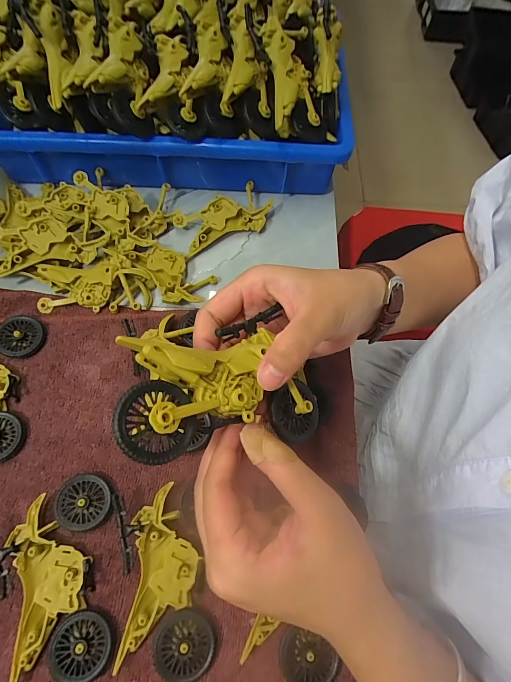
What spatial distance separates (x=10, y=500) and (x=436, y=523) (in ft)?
0.950

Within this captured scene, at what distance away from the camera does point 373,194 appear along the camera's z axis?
152.3 cm

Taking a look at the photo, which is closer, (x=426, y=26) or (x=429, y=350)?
(x=429, y=350)

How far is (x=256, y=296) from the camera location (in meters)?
0.208

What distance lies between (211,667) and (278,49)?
46.9cm

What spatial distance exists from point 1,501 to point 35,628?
8.5 cm

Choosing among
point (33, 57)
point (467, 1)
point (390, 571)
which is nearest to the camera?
point (390, 571)

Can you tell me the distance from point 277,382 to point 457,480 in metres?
0.124

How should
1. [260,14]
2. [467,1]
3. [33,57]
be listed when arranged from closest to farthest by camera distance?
[33,57] < [260,14] < [467,1]

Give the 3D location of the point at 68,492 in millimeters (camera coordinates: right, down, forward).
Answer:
(-132, 108, 239)

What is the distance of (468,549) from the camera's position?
0.606 ft

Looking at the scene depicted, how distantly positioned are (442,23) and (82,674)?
2.714 metres

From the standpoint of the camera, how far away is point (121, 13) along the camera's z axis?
34.6 cm

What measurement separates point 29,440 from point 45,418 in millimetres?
19

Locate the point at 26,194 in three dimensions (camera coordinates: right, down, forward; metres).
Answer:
(-0.239, -0.151, 0.364)

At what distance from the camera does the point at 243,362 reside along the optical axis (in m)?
0.186

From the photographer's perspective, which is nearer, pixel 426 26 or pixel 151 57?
pixel 151 57

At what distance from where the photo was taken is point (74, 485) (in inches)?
9.53

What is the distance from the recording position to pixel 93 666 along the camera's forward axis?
0.201 m

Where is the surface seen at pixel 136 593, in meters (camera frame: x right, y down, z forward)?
(-0.078, 0.167, 0.221)

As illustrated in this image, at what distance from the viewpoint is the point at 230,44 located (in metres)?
0.316

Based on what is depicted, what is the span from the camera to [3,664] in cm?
20.4
